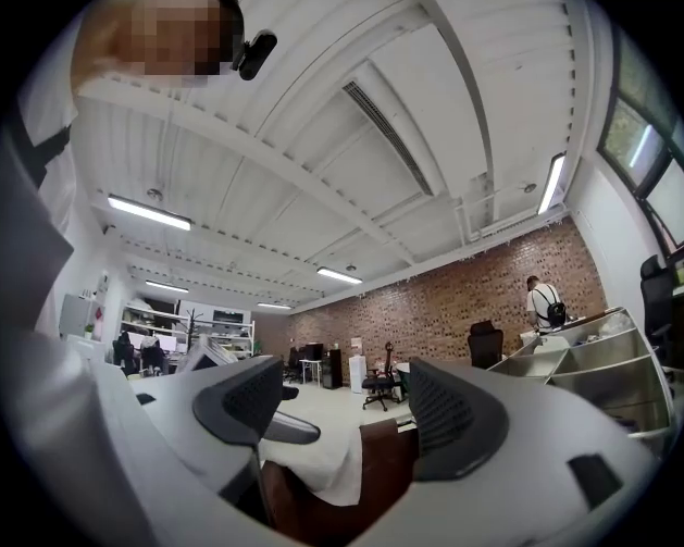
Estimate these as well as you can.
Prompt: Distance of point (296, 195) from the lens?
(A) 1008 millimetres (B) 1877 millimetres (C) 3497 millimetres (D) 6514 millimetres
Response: (B)

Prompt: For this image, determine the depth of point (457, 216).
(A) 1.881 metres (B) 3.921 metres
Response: (A)

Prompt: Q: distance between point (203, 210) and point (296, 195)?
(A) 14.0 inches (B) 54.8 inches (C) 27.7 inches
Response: (B)

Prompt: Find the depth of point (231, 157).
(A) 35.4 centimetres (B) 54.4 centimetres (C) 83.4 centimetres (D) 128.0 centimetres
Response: (D)

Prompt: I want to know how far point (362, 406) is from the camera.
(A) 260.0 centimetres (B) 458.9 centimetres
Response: (A)

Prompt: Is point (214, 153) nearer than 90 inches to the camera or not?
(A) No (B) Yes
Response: (B)

